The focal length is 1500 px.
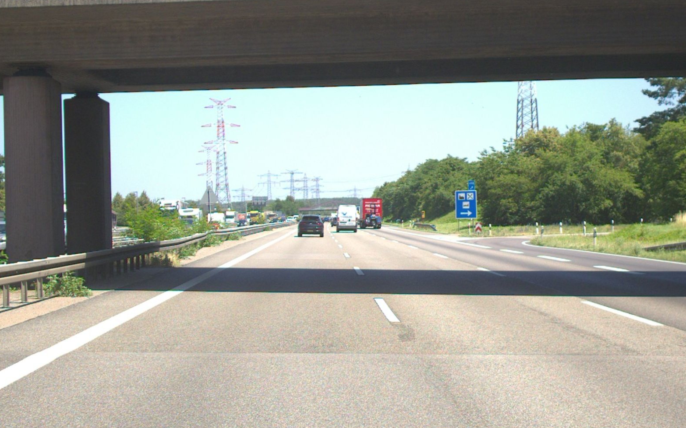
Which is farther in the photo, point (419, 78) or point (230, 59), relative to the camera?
point (419, 78)

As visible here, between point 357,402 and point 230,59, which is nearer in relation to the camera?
point 357,402

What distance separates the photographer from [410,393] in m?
13.0

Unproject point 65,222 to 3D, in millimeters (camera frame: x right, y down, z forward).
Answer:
(-5776, 173, 31393)

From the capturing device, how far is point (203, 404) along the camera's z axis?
12366 millimetres

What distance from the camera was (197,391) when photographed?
1296cm

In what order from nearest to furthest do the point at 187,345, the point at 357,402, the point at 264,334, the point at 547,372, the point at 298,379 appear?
the point at 357,402, the point at 298,379, the point at 547,372, the point at 187,345, the point at 264,334

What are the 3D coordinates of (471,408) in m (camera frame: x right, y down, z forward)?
(1.04, 1.56, 12.05)

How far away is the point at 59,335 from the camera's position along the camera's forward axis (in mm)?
18991

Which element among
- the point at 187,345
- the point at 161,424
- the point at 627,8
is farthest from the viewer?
the point at 627,8

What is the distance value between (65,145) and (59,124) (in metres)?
0.46

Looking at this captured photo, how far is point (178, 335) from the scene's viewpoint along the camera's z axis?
62.8ft

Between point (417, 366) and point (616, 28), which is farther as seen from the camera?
point (616, 28)

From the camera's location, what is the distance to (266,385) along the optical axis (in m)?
13.6

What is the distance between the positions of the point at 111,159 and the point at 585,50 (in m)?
13.9

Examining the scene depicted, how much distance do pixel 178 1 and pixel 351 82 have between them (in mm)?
10201

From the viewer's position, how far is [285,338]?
61.2ft

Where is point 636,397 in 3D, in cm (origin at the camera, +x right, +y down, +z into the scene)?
(254, 158, 1295)

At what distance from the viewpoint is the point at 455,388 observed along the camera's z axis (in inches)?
530

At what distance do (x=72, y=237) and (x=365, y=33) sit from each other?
25.0 ft

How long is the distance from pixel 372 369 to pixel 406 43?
16.2 meters

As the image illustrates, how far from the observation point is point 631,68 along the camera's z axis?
1462 inches

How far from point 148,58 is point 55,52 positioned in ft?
6.34
